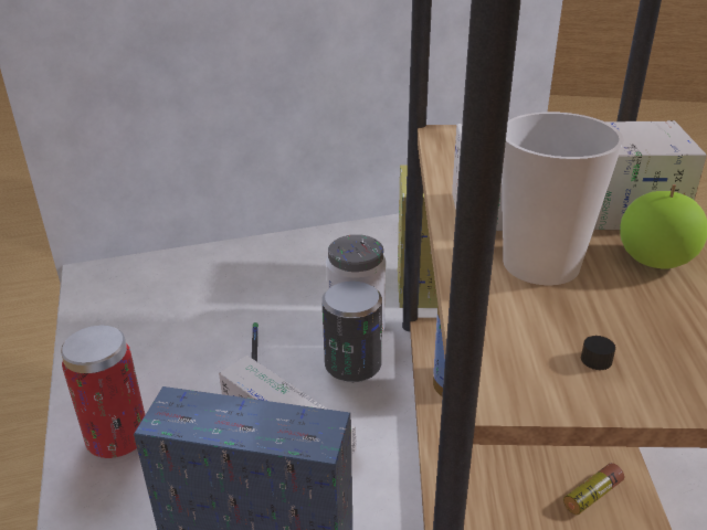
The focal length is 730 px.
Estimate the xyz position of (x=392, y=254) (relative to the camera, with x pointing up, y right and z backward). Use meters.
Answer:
(0.017, 0.063, -1.181)

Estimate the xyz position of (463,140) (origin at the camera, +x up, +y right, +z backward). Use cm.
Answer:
(5.9, 5.2, -34.9)

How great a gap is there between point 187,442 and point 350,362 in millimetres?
373

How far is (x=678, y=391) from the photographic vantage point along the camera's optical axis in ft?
1.574

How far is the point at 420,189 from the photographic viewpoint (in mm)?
896

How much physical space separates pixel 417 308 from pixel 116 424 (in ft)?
1.366

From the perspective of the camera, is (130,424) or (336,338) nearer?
(130,424)

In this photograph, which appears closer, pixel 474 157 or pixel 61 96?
pixel 474 157

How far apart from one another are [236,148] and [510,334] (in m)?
0.721

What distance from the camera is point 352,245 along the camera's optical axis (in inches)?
37.59

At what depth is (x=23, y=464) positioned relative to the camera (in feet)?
5.863

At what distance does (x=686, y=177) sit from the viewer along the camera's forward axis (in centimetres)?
62.2

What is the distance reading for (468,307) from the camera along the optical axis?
39.4cm

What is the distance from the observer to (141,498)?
0.778m

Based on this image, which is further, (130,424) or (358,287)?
(358,287)

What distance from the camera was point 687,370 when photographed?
497mm

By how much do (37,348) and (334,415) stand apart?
184.5cm
